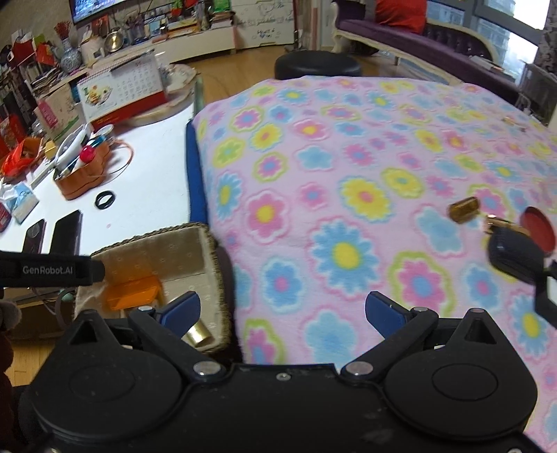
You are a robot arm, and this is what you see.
The distance from the camera to the basket near (150, 237) is 342mm.
Of the black stool near (316, 64) and the blanket near (348, 174), the camera is closer to the blanket.
Comparing how far the surface at (130, 51) and the surface at (66, 185) are from the camera, the farther is the surface at (130, 51).
